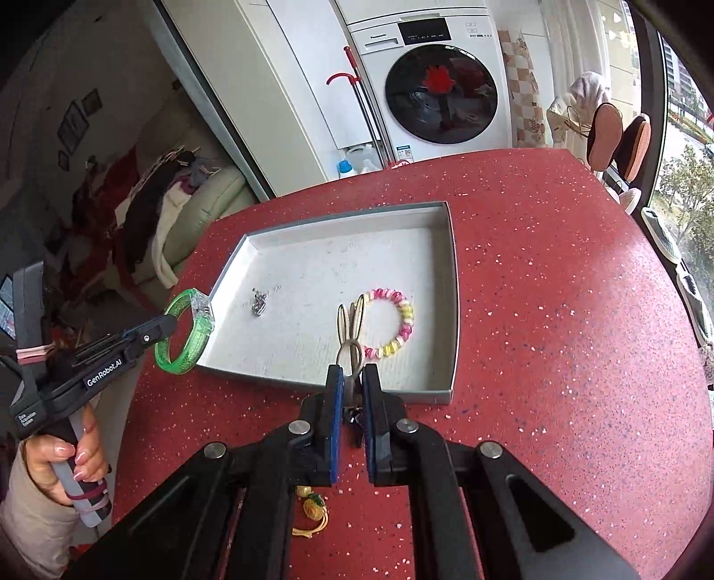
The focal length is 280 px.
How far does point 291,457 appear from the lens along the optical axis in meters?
0.063

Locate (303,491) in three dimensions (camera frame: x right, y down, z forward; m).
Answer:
(-0.037, 0.146, 0.177)

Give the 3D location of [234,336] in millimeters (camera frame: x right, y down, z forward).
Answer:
(-139, 38, 310)

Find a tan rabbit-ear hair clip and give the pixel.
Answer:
(350,330)

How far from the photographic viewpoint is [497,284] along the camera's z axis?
23.6 centimetres

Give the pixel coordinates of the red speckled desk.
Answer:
[558, 312]

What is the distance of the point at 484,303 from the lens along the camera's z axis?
23.0cm

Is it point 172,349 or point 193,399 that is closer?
point 193,399

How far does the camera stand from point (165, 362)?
0.187m

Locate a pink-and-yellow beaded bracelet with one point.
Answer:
[395,324]

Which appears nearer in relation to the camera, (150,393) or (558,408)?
(558,408)

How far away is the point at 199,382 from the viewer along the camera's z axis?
0.293 metres

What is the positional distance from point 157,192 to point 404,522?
136.1cm

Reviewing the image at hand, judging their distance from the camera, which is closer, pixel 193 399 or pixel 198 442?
pixel 198 442

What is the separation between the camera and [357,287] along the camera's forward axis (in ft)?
0.941

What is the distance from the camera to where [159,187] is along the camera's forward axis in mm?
930

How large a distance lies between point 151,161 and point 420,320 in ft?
6.202

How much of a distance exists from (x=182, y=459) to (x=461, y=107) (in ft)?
4.552

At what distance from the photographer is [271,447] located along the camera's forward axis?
0.209 feet

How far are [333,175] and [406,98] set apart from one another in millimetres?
486
